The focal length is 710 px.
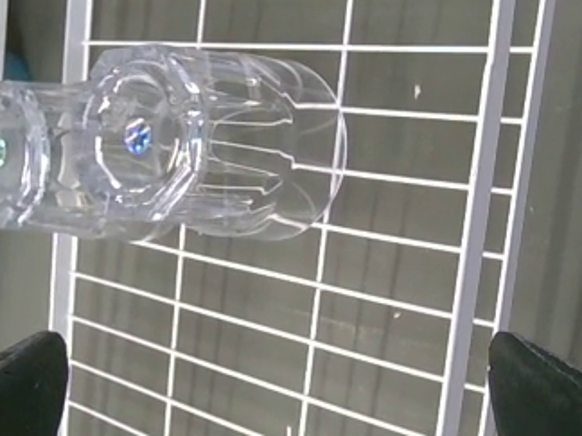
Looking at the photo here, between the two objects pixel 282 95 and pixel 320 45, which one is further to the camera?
pixel 320 45

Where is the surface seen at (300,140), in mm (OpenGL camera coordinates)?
(4, 31, -285)

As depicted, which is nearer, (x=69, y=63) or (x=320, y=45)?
(x=320, y=45)

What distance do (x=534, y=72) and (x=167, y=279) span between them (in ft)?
0.800

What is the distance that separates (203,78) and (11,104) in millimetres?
97

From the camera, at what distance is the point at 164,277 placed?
1.375 ft

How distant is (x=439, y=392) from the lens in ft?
1.055

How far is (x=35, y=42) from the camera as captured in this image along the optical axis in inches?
19.49

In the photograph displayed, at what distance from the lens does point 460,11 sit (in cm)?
32.4

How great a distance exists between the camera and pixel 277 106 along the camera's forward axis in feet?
0.898

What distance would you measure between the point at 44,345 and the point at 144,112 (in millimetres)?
140

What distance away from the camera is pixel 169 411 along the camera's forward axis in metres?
0.410

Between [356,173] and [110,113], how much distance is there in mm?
129

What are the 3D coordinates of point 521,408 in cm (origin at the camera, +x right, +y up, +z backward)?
(4.2, -3.5, -12.7)

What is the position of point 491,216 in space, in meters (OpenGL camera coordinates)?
(0.089, 0.001, -0.314)

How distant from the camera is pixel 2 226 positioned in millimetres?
305

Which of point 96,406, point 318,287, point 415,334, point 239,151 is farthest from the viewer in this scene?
point 96,406

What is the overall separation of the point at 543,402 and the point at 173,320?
0.319 metres

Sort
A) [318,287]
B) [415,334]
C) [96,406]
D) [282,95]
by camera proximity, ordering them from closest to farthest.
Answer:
[282,95]
[415,334]
[318,287]
[96,406]

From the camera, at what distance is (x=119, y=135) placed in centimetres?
26.6

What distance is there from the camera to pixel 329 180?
0.306 m

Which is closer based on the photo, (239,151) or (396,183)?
(239,151)

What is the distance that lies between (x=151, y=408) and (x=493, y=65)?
301 millimetres
